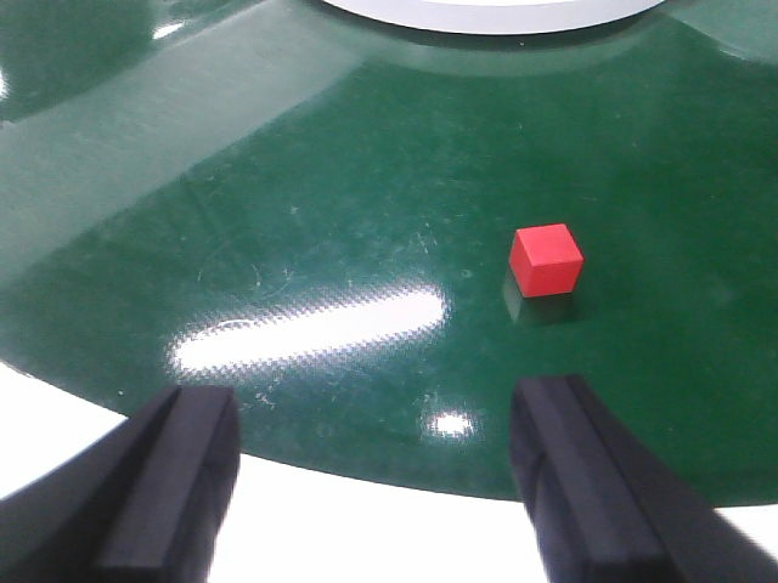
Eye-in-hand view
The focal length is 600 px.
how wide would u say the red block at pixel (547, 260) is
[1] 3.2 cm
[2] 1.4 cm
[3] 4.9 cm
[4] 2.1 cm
[3]

